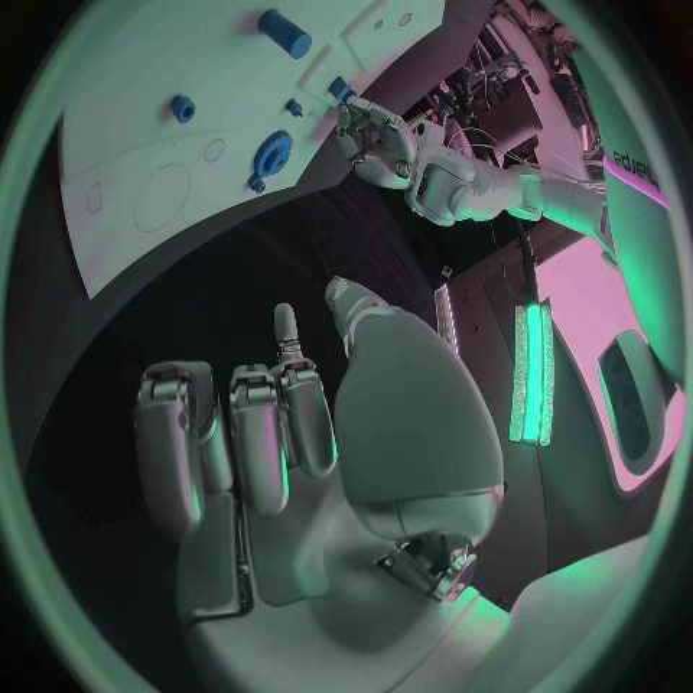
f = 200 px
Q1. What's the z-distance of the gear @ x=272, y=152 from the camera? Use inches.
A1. 7.6 in

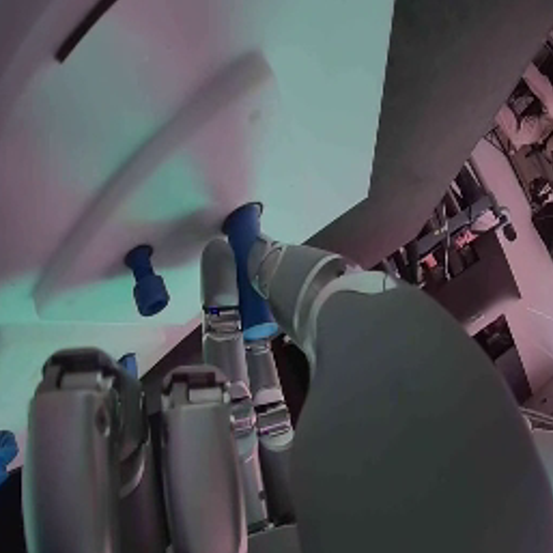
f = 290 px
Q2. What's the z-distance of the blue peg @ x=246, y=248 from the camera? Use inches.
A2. 5.0 in

